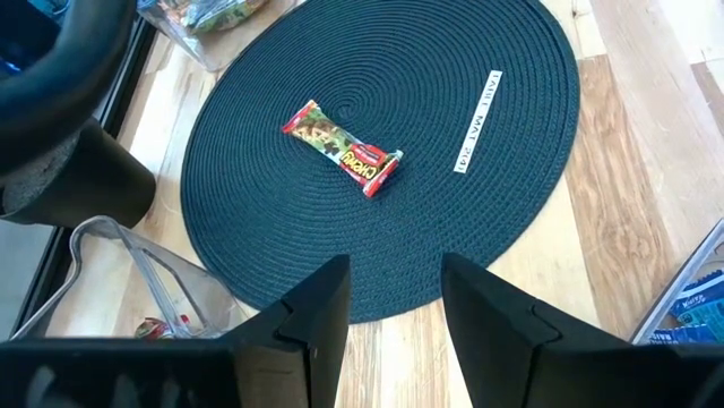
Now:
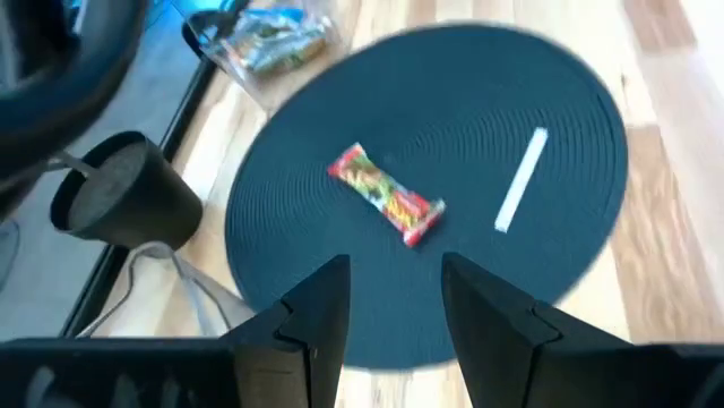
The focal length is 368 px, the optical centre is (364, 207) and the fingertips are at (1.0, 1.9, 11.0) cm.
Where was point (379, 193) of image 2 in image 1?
[335, 147]
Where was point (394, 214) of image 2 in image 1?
[352, 167]
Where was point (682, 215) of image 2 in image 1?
[631, 144]
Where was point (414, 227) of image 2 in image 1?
[373, 177]
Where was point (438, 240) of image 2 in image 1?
[398, 189]
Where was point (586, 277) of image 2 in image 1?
[544, 211]
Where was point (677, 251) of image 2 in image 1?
[626, 178]
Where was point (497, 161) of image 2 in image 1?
[452, 104]
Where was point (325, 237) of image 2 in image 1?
[284, 196]
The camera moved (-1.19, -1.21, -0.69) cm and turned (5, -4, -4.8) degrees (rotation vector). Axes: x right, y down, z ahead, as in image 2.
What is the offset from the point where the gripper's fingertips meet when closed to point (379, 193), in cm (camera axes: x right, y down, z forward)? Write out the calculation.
Same point in image 1: (335, 147)
Lens distortion: small
Corrected for the turn = (335, 147) rotated by (-5, 4, 4.8) degrees = (365, 179)
Disparity in x = 365 - 379 = -14 px
Pixels from centre = 365 - 364 = 1 px
Depth = (focal length · move right - pixels from centre · move ahead) / disparity = (368 · (-1.19) - 1 · (-0.69)) / (-14) = (-437.92 - (-0.69)) / (-14) = -437.23 / (-14) = 31.2 cm
Right of the camera = (x - centre x) · depth / focal length = (379 - 364) · 31.2 / 368 = 1.3 cm
Down from the camera = (y - centre y) · depth / focal length = (193 - 207) · 31.2 / 368 = -1.2 cm
Offset = (right, down, depth) - fingertips = (1.3, -1.2, 31.2) - (1.0, 1.9, 11.0) = (0.3, -3.1, 20.2) cm
If I closed now, would that point be between the fingertips? no
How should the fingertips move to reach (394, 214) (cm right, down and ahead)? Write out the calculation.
Same point in image 1: (352, 167)
Lens distortion: small
Corrected for the turn = (352, 167) rotated by (-5, 4, 4.8) degrees = (380, 199)
Disparity in y = 199 - 214 = -15 px
Pixels from centre = 199 - 207 = -8 px
Depth = (focal length · move down - pixels from centre · move ahead) / disparity = (368 · (-1.21) - (-8) · (-0.69)) / (-15) = (-445.28 - 5.52) / (-15) = -450.8 / (-15) = 30.1 cm
Right of the camera = (x - centre x) · depth / focal length = (394 - 364) · 30.1 / 368 = 2.5 cm
Down from the camera = (y - centre y) · depth / focal length = (214 - 207) · 30.1 / 368 = 0.6 cm
Offset = (right, down, depth) - fingertips = (2.5, 0.6, 30.1) - (1.0, 1.9, 11.0) = (1.5, -1.3, 19.1) cm
If I closed now, would that point be between the fingertips? no
